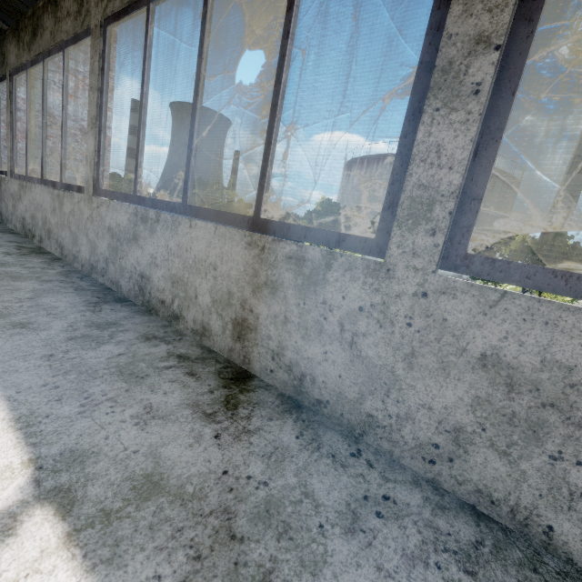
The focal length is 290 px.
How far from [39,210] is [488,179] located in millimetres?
5007

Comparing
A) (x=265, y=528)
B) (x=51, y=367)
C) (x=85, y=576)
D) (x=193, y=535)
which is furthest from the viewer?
(x=51, y=367)

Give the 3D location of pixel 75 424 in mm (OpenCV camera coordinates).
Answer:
(-815, 505, 1103)

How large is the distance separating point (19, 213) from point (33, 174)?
7391mm

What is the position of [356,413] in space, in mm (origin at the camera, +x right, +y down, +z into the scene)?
(304, 563, 1340)

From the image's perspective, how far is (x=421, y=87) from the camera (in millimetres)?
1128

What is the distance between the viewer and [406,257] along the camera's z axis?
1.17m

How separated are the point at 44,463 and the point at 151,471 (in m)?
0.33

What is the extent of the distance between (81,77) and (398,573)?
14384 millimetres

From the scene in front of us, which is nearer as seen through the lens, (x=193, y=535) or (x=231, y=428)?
(x=193, y=535)

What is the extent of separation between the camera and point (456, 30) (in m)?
1.03

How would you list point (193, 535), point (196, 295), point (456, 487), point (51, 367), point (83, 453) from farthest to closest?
point (196, 295), point (51, 367), point (456, 487), point (83, 453), point (193, 535)

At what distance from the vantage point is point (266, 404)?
145 centimetres

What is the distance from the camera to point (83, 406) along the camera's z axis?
1.20 m

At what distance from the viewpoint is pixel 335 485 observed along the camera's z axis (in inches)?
41.6

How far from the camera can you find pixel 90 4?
2.67 m

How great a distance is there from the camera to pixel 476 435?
41.9 inches

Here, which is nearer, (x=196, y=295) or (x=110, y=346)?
(x=110, y=346)

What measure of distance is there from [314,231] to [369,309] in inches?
18.7

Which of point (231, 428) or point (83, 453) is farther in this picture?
point (231, 428)

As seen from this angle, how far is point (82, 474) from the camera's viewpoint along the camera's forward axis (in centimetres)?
92

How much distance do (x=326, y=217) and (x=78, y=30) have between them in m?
23.1

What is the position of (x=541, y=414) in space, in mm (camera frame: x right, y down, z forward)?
(820, 403, 953)
